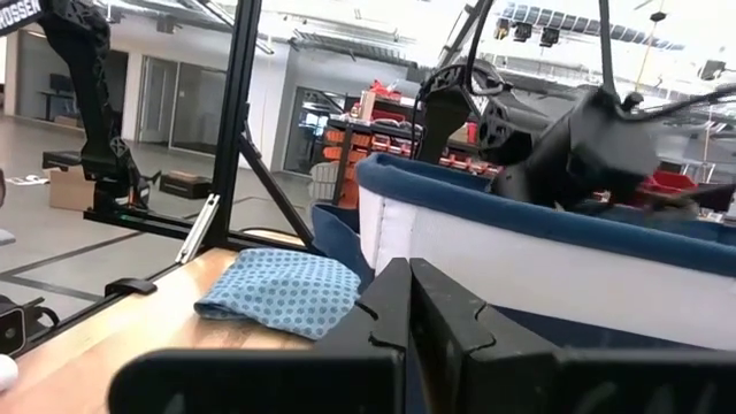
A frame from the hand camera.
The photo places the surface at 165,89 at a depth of 4921 millimetres.
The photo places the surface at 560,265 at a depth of 129 millimetres.
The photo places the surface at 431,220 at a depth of 133 millimetres.
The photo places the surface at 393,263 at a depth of 98 millimetres.
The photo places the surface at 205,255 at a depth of 684 millimetres.
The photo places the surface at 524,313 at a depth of 134 millimetres.
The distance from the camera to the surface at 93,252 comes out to 2437 millimetres.
